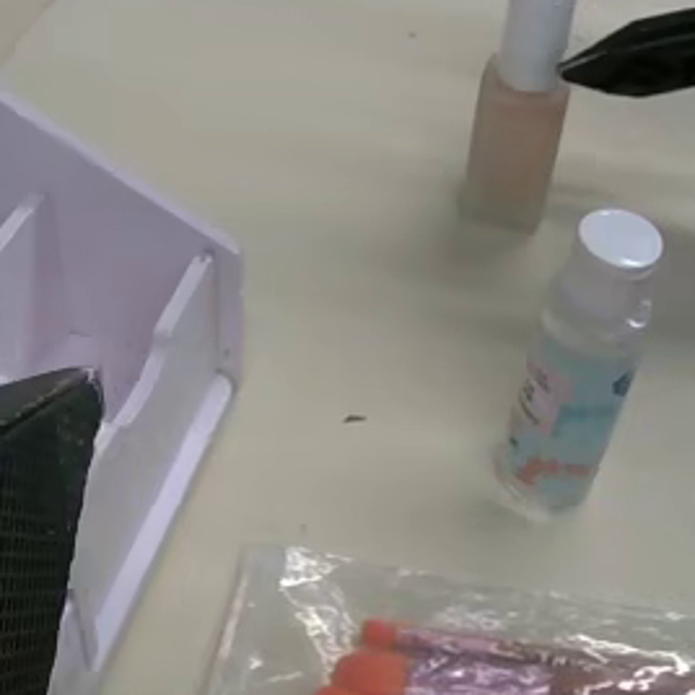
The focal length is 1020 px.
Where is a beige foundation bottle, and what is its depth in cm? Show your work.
Position in the image: (517, 115)
Opposite edges: (480, 84), (567, 100)
Size in pixels = √((567 − 480)² + (100 − 84)²) = 88 px
Real size ≈ 3.4 cm
Depth = focal length × real size / size in pixels = 1020 × 3.4 / 88 = 39.4 cm
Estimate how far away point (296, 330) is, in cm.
37.4
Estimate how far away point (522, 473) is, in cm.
32.1
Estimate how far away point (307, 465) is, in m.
0.33
